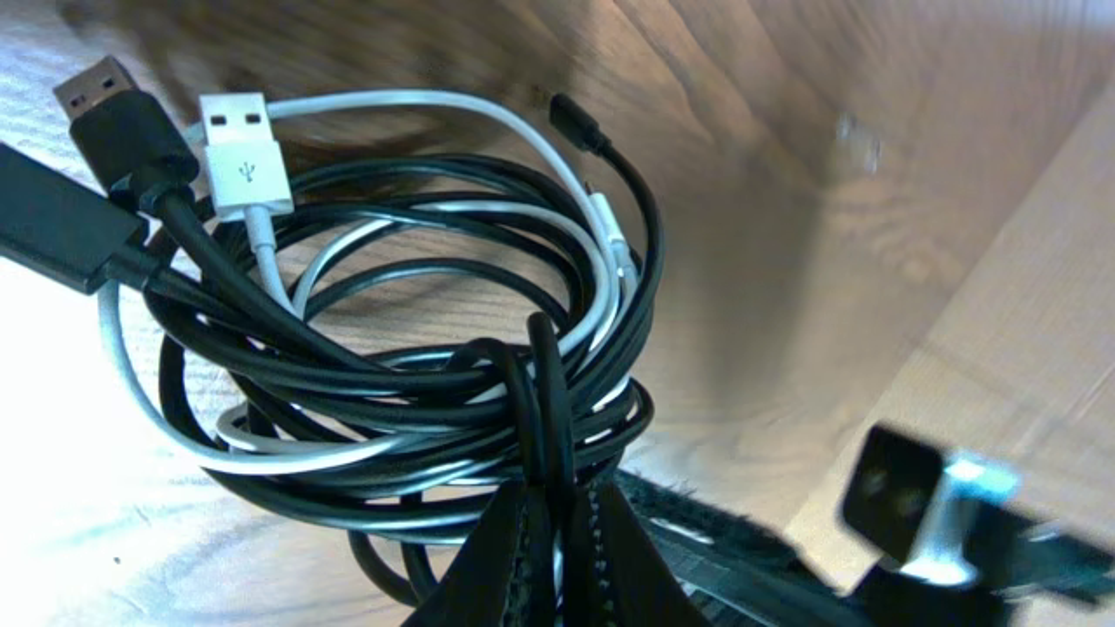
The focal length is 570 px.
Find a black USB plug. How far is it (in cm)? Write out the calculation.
Position in the image: (141, 159)
Opposite edges: (86, 161), (165, 110)
Apparent size = sqrt((165 - 86)^2 + (161 - 110)^2) = 94 px
Physical size ≈ 1.5 cm
Distance = focal length * physical size / apparent size = 570 * 1.5 / 94 = 9.1 cm
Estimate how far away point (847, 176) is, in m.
0.351
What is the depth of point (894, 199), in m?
0.417
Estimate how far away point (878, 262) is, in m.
0.471
